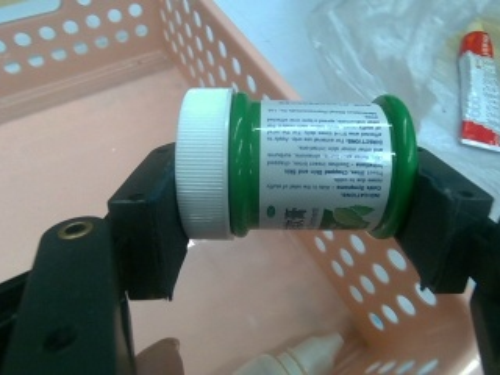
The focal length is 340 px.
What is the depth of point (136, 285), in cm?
6.9
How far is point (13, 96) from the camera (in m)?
0.237
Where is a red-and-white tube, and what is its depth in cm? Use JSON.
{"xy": [482, 136], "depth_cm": 24.4}
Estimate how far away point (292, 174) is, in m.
0.071
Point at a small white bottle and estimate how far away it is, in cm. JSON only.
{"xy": [307, 360], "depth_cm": 14.5}
